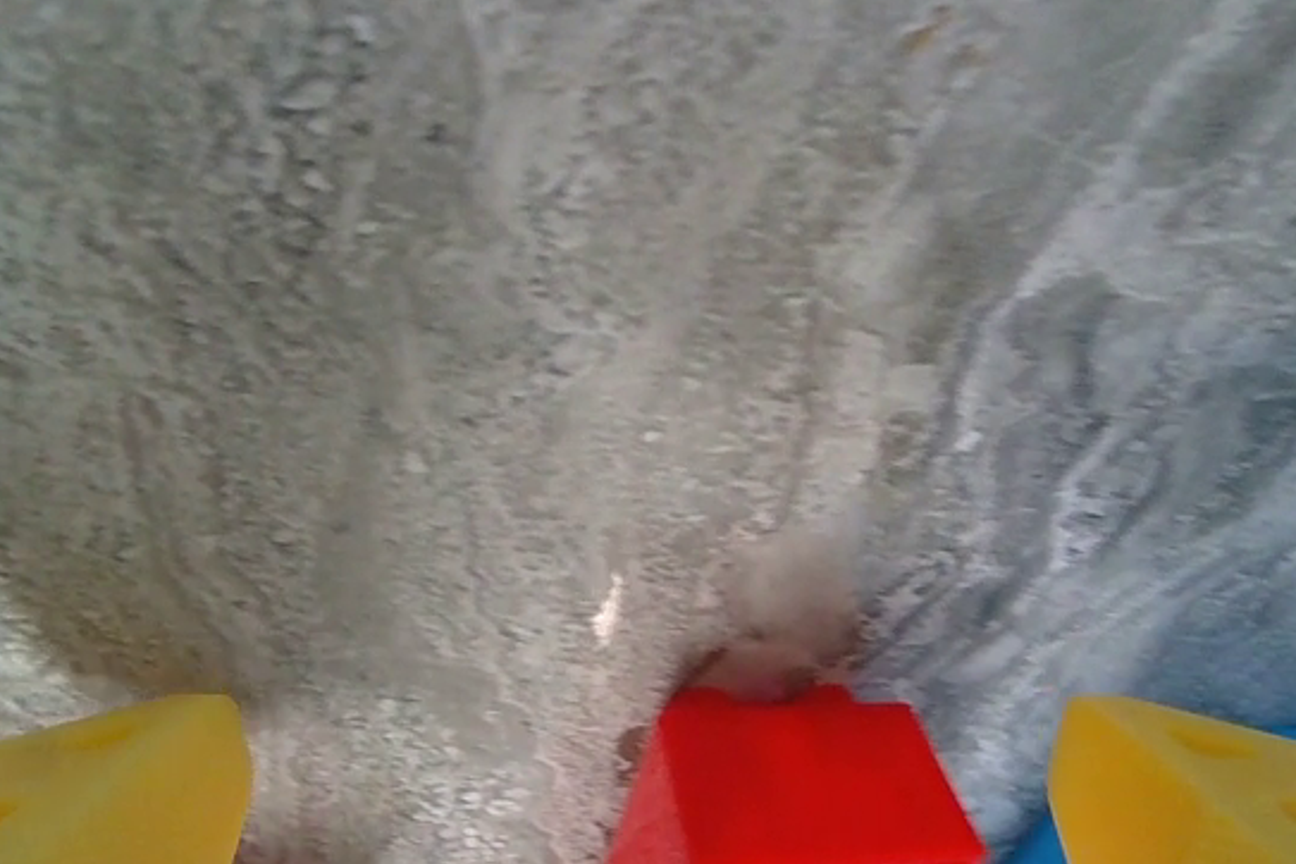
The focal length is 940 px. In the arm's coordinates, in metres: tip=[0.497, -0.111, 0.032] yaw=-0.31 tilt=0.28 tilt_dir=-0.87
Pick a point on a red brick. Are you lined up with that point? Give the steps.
Red brick: at (781, 827)
Going straight down, the gripper lands at: (622, 659)
Gap right in the picture ≈ 0.012 m
Gap up in the picture ≈ -0.007 m
Picture right, in the arm's axes = (cos(yaw), sin(yaw)) = (cos(-0.31), sin(-0.31)) = (0.952, -0.305)
Picture up, in the arm's axes = (-sin(yaw), cos(yaw)) = (0.305, 0.952)
Move = gap right · picture right + gap up · picture up = 0.012 · (0.952, -0.305) + (-0.007) · (0.305, 0.952) = (0.009, -0.010) m
Goal = tip + move = (0.497, -0.111) + (0.009, -0.010) = (0.506, -0.121) m
Length of the move = √(0.009² + (-0.010)²) = 0.013 m
Lined up (within 0.02 m)? 0.013 < 0.02, so yes
